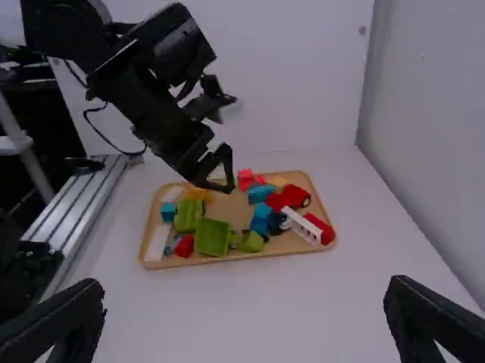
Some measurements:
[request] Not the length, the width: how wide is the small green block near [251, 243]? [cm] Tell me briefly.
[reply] Just about 4.2 centimeters.
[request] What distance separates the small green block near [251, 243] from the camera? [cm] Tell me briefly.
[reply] Looks like 54.3 centimeters.
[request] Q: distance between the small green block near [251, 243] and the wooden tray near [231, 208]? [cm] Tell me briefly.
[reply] My estimate is 14.5 centimeters.
